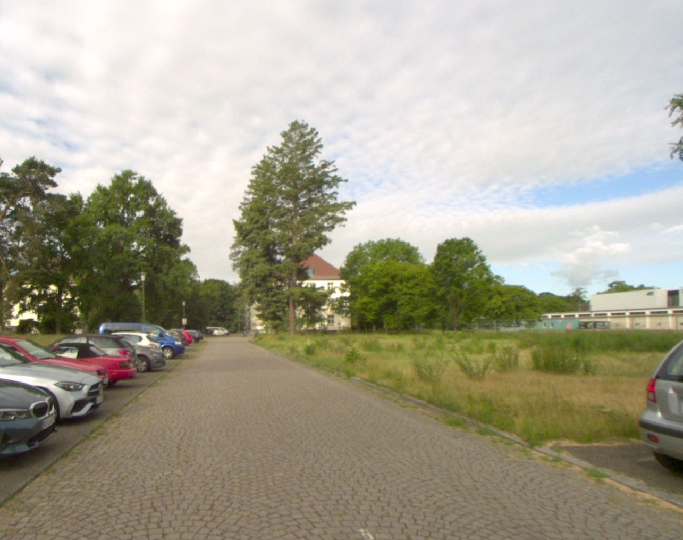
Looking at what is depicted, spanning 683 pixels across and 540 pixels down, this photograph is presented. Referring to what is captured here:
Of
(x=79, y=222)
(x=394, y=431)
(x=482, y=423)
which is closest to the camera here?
(x=394, y=431)

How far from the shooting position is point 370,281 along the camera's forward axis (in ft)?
255

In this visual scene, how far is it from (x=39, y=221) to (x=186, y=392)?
43.2 meters

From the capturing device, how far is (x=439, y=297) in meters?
64.8

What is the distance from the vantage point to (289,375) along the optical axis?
15.6 m

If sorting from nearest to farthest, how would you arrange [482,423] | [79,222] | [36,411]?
1. [36,411]
2. [482,423]
3. [79,222]

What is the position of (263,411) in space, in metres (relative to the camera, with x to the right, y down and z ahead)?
(-1.50, 2.65, 8.82)

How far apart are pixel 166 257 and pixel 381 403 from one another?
71575 mm

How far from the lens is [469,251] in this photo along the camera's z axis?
197 feet

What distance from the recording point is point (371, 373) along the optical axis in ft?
48.0

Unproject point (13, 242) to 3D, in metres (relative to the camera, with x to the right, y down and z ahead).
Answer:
(-34.04, -3.28, 44.61)

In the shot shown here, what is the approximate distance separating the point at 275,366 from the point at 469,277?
43.0m

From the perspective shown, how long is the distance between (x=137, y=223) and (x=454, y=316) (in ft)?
153

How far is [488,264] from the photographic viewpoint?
196 ft

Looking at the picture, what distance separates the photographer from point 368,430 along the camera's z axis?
24.9ft

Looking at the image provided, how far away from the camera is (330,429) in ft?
24.6

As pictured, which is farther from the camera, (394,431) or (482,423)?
(482,423)

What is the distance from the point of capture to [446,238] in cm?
6108

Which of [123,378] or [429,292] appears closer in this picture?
[123,378]

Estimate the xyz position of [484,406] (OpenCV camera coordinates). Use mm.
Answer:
(2428, 2469, 9302)

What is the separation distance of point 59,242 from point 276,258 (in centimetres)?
2957

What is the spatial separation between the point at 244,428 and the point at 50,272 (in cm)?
5649
